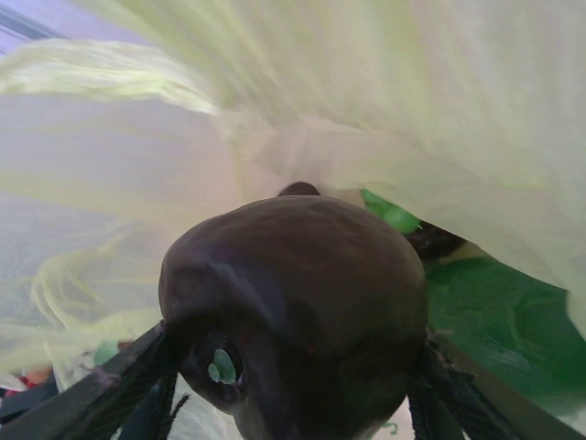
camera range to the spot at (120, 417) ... 6 cm
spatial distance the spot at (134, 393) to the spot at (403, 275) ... 6 cm
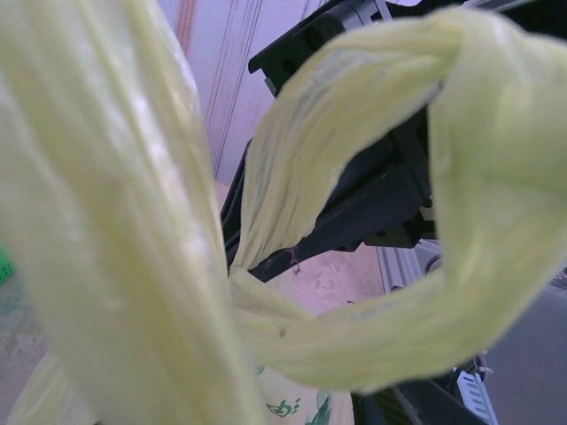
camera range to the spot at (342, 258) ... 62 cm
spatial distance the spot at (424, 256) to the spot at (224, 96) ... 52 cm
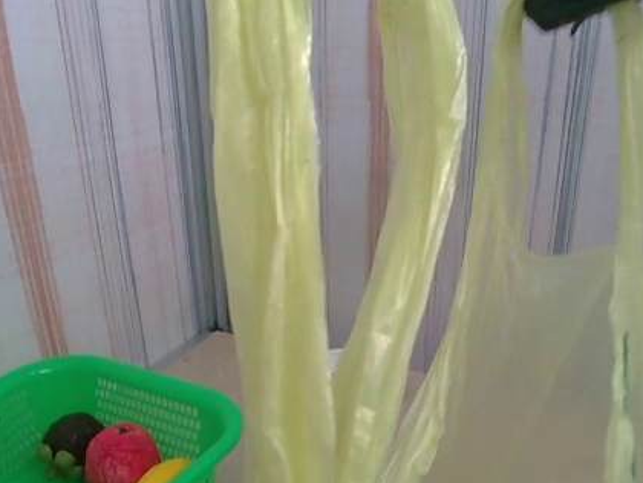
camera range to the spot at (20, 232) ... 61 cm
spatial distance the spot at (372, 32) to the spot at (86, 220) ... 41 cm
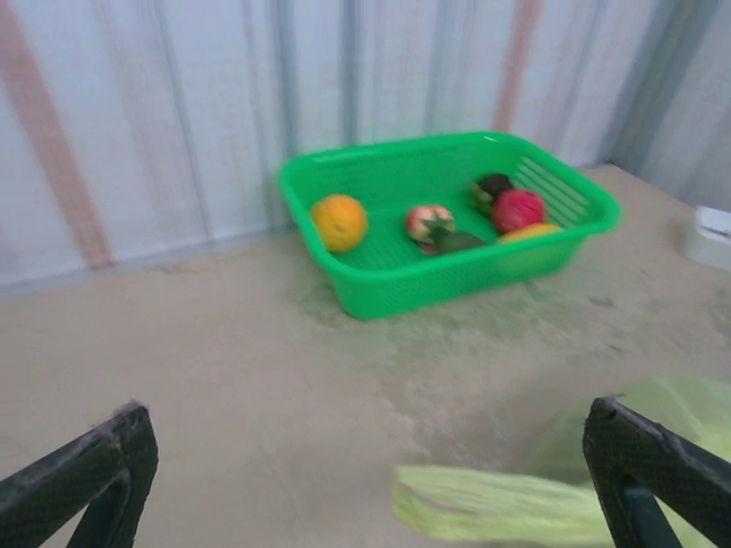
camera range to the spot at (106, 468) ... 8 cm
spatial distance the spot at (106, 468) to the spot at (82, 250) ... 57 cm
